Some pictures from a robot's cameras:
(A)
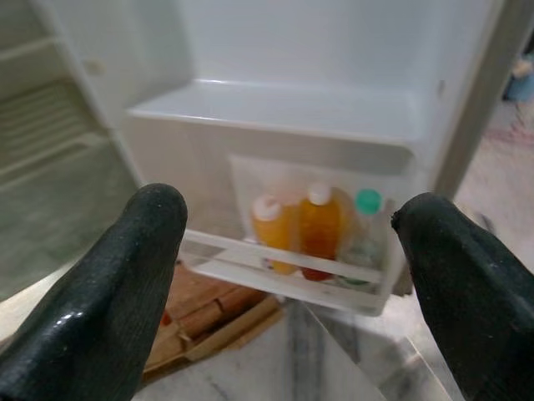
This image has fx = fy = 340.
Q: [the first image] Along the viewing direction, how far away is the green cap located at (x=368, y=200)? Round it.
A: Approx. 38 cm.
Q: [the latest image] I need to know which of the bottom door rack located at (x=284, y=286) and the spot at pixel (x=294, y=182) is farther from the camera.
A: The bottom door rack located at (x=284, y=286).
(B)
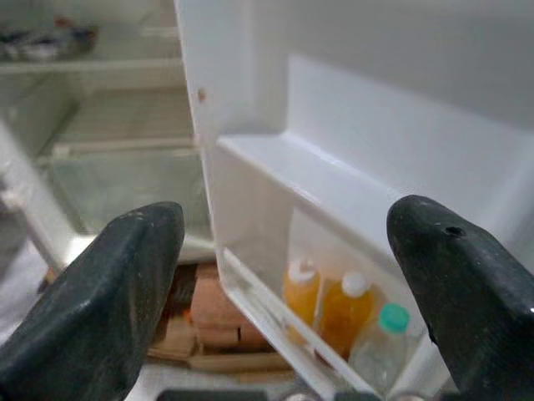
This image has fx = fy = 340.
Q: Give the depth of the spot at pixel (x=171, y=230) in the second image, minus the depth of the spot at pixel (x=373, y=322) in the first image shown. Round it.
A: -69 cm.
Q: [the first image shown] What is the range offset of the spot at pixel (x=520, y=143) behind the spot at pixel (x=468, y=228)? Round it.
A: Approx. 103 cm.
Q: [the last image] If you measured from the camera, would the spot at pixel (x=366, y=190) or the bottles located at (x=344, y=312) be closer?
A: The spot at pixel (x=366, y=190).
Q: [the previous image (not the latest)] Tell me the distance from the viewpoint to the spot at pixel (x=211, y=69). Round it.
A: Approx. 35 cm.
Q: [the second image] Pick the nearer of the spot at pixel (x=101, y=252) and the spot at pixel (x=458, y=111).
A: The spot at pixel (x=101, y=252).
